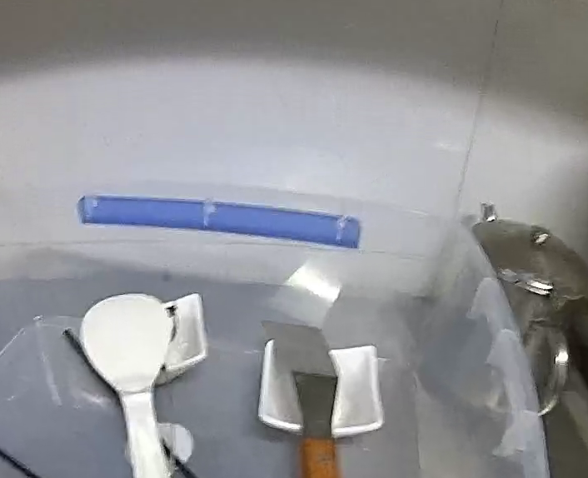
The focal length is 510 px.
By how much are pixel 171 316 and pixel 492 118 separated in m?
0.322

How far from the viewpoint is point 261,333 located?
17.19 inches

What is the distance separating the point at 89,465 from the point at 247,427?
11.5 centimetres

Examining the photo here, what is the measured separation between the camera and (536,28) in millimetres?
391

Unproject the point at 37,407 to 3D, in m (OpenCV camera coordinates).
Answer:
(-0.198, 0.116, 0.340)

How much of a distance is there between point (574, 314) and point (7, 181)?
1.662ft

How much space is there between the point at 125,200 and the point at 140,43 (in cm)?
13.7

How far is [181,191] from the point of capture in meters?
0.394

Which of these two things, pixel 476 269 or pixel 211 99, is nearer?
pixel 476 269

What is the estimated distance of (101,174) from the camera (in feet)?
1.496

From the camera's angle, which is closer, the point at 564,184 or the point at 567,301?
the point at 567,301

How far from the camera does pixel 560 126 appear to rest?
17.01 inches

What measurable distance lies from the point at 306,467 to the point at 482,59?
35.8cm

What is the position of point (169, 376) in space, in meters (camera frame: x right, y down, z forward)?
(-0.090, 0.096, 0.352)

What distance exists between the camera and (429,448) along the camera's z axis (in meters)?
0.335

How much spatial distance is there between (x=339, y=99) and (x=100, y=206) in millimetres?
214

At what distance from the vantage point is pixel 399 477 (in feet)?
1.019

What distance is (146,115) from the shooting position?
43.3 centimetres

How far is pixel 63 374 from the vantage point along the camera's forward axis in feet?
1.222

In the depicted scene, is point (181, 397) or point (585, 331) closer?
point (181, 397)

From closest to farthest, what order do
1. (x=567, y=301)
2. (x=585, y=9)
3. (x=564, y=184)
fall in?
1. (x=567, y=301)
2. (x=585, y=9)
3. (x=564, y=184)

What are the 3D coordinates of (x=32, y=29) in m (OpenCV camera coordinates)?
(-0.222, -0.203, 0.387)

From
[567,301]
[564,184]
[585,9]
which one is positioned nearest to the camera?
[567,301]
